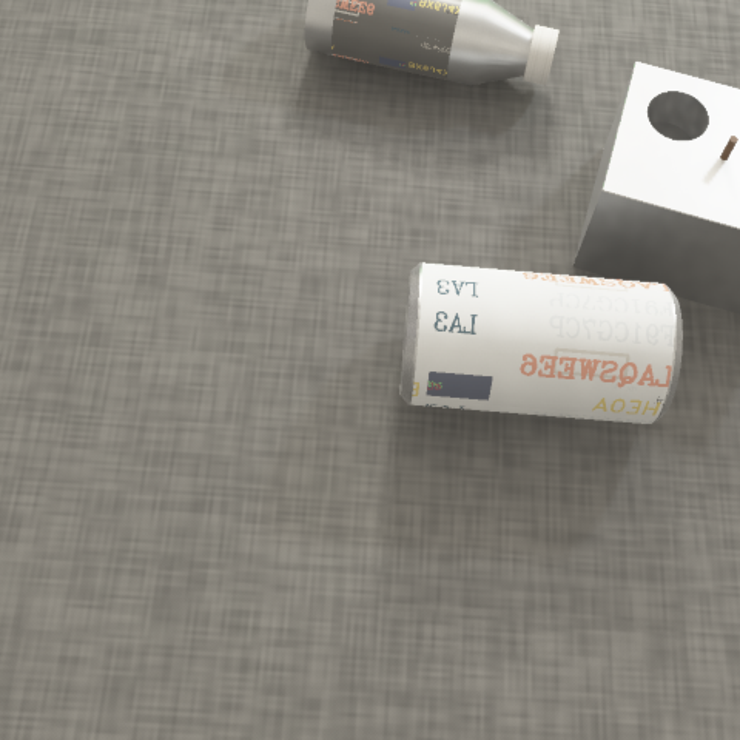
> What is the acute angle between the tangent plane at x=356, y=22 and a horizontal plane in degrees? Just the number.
51
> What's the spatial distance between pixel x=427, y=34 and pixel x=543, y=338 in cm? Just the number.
20.0
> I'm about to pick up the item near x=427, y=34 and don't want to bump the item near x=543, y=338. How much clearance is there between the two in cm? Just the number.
13.3
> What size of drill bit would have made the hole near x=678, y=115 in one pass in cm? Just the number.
3.1
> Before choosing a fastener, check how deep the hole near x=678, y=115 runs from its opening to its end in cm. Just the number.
2.4
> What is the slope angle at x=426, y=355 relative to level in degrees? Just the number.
44
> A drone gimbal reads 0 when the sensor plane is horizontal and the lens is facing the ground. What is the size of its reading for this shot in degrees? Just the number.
26
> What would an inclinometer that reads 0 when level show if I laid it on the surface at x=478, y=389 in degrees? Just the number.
71
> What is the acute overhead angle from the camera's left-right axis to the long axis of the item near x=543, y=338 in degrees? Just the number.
4
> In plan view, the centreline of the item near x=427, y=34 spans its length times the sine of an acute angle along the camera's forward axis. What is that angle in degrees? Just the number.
13
